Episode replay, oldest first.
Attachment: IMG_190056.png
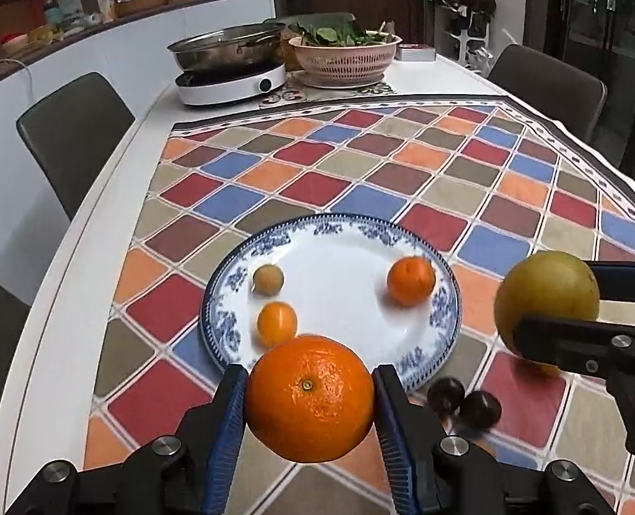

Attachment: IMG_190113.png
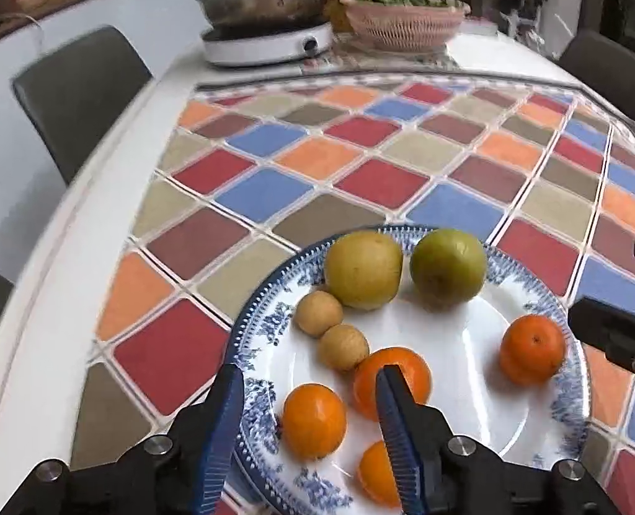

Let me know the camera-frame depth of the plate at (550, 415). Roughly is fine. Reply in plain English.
17cm, roughly.
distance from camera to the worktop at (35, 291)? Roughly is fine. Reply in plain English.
The camera is 27cm from the worktop at (35, 291).
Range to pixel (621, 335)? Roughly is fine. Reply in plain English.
10cm or so.
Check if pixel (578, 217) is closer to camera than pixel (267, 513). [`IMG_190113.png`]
no
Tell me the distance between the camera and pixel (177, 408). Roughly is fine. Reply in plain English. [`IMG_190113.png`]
20cm, roughly.
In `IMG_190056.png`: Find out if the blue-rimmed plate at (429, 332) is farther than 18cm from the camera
yes
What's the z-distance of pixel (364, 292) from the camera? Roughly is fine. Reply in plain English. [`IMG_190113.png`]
About 22cm.
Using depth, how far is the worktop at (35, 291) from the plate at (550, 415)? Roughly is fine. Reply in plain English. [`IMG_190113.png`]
Best guess: 41cm.
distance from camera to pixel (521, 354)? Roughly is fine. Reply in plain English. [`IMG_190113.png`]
Depth: 18cm.
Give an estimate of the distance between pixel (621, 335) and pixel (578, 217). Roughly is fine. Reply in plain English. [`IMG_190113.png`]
Looks like 25cm.
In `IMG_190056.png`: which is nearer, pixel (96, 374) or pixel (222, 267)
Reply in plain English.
Pixel (96, 374) sits closer.
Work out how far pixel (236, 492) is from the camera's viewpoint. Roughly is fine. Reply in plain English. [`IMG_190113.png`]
Roughly 17cm.
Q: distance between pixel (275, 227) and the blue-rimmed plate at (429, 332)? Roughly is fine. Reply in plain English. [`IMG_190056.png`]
That's roughly 19cm.
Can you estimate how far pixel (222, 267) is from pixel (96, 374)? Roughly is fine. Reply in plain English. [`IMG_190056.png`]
Estimated: 16cm.
